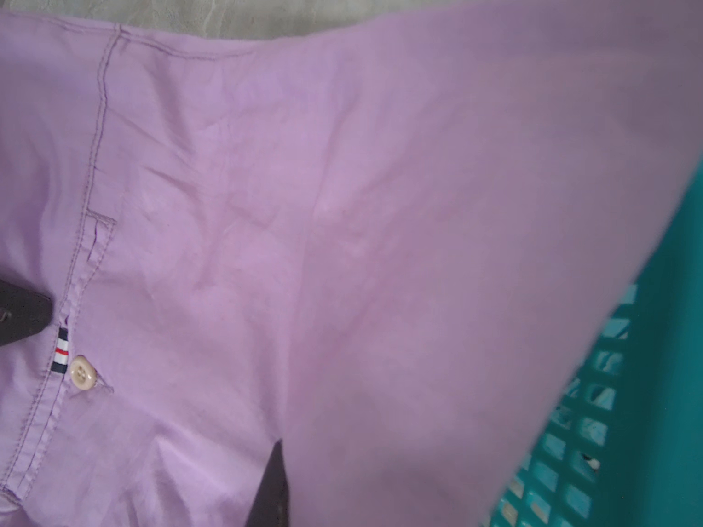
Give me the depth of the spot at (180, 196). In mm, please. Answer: Maybe 128 mm.
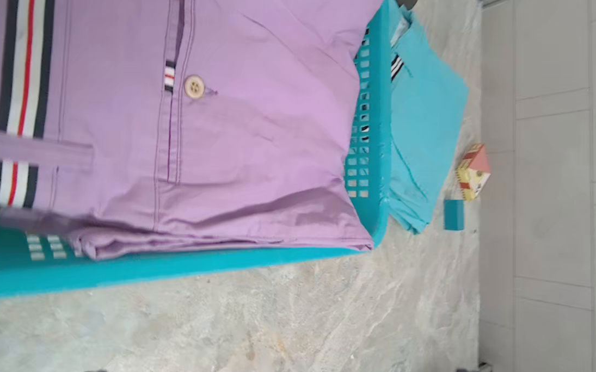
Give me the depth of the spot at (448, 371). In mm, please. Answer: Maybe 664 mm.
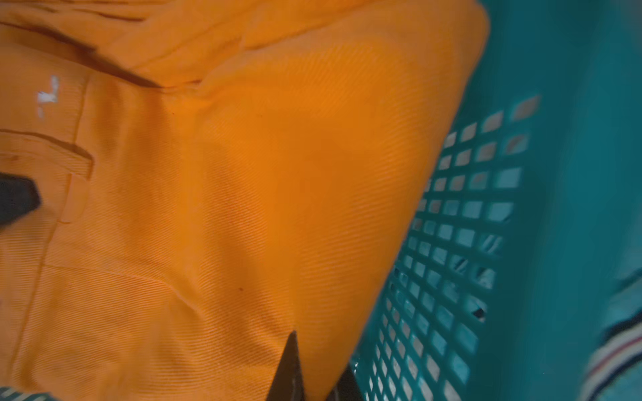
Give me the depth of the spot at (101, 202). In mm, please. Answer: Maybe 132 mm.
